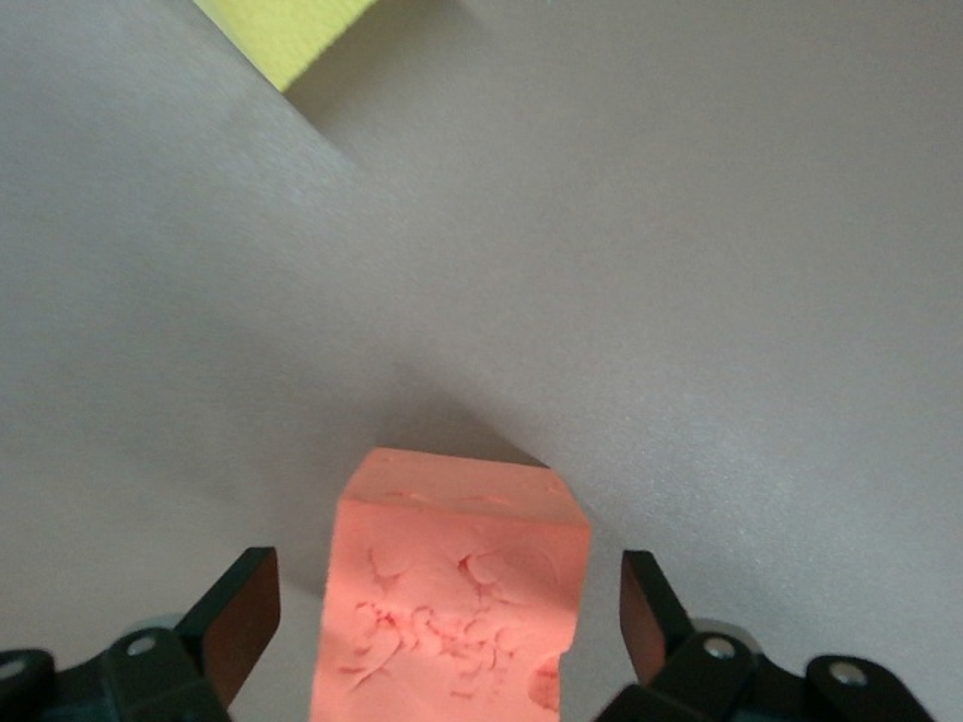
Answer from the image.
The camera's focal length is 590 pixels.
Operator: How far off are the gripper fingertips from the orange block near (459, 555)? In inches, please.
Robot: 1.1 inches.
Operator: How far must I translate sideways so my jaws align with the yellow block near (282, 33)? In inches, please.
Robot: 1.8 inches to the left.
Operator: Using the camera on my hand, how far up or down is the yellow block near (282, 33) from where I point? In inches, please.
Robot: 6.0 inches up.
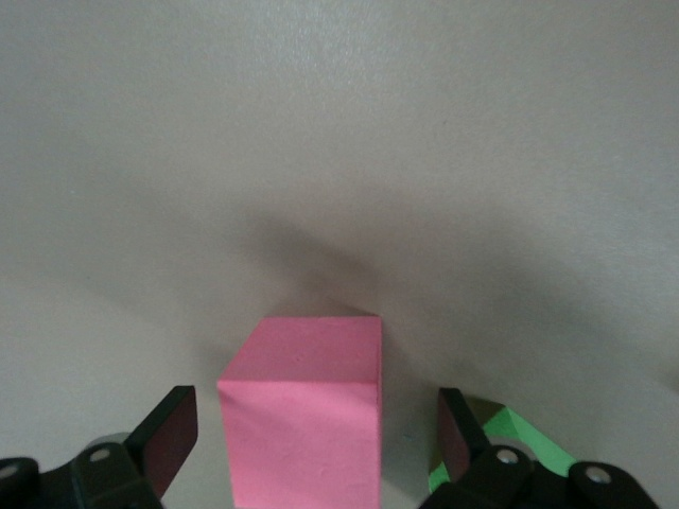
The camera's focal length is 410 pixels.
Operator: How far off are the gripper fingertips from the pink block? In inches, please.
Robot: 1.1 inches.
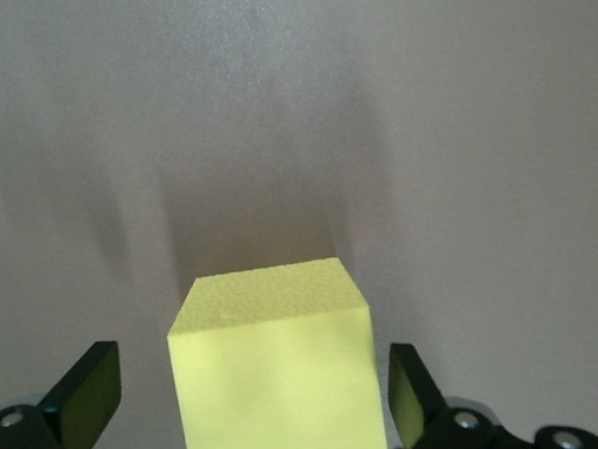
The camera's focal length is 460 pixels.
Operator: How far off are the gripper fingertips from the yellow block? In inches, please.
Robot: 1.3 inches.
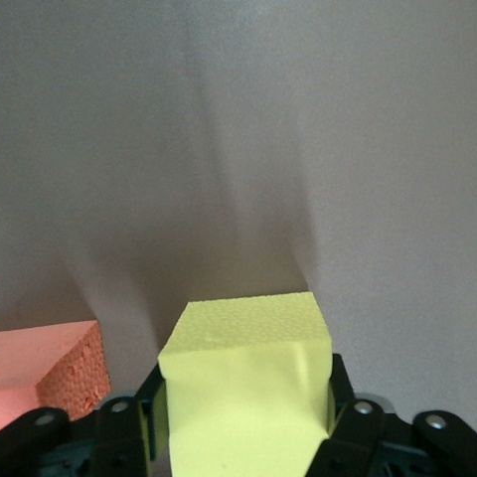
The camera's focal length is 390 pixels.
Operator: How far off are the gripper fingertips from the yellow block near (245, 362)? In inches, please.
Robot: 1.4 inches.
